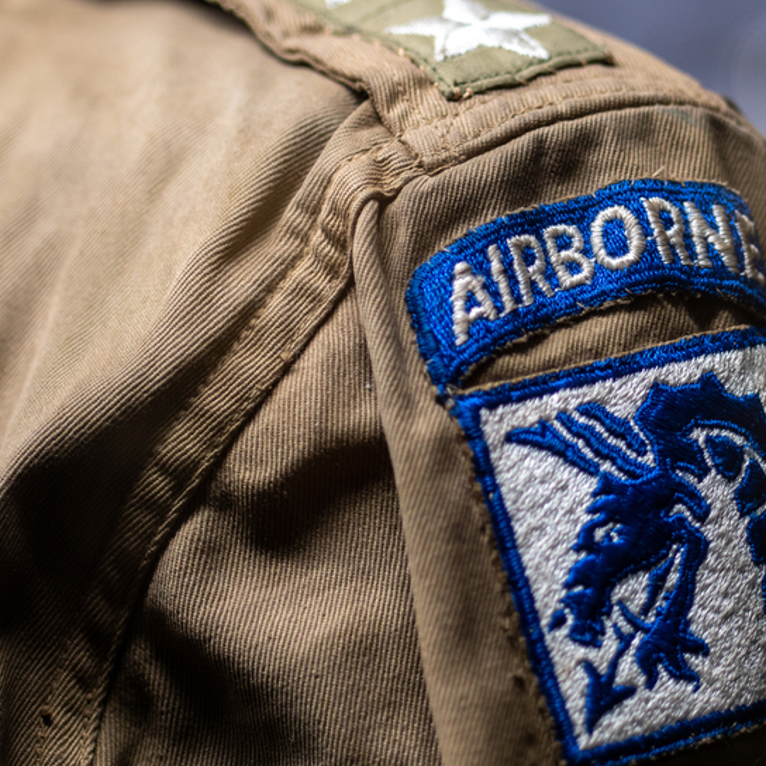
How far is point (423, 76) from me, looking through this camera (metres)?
0.18 metres, roughly.
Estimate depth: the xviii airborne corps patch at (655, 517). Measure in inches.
Roughly 6 inches from the viewpoint.
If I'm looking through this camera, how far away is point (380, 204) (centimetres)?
About 17 centimetres.
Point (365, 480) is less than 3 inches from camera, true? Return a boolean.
False
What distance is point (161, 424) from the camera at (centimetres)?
Roughly 17 centimetres.
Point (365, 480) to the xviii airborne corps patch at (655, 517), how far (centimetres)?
My estimate is 4 centimetres.
